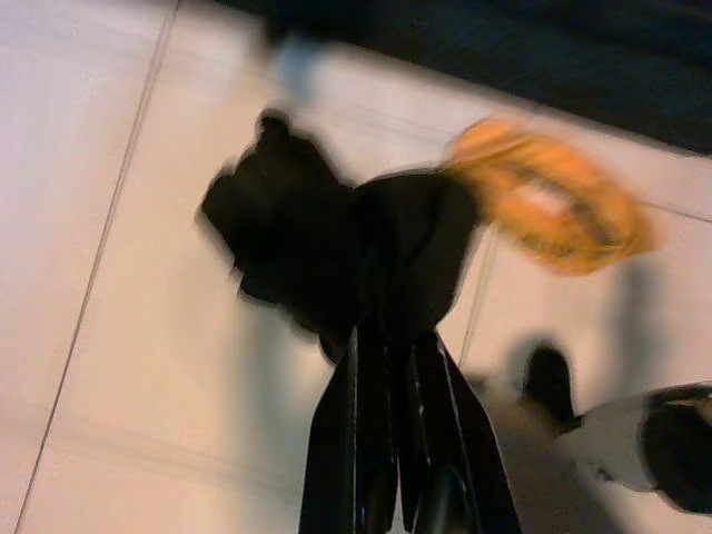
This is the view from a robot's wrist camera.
**Question:** What distance separates pixel 352,407 from the camera, in meters?
**Answer:** 0.076

**Question:** Let me know the depth of pixel 129,87. Use meters.
**Answer:** 0.665

**Question:** Looking at this photo, what's the depth of pixel 613,267, in meters?
**Answer:** 0.687

**Question:** Distance of pixel 572,146 from the lens, in meters?
**Answer:** 0.680

**Question:** I'd like to know the distance between pixel 572,146 and pixel 146,167. Use meters.
**Answer:** 0.638

**Question:** depth of pixel 146,167
Use meters.
**Answer:** 0.661

